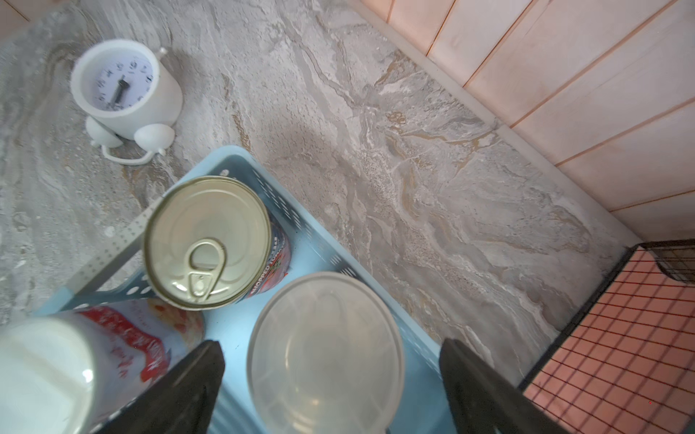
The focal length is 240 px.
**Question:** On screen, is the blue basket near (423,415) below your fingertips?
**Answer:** Yes.

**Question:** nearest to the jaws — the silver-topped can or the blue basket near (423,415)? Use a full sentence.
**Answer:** Among the silver-topped can and the blue basket, the end effector's fingertips are closer to the silver-topped can.

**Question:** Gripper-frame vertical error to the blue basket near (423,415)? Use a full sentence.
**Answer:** For the arm to point straight at the blue basket near (423,415), its up/down shift in gripper coordinates is 16.6 cm down.

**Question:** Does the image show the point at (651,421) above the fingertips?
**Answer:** No.

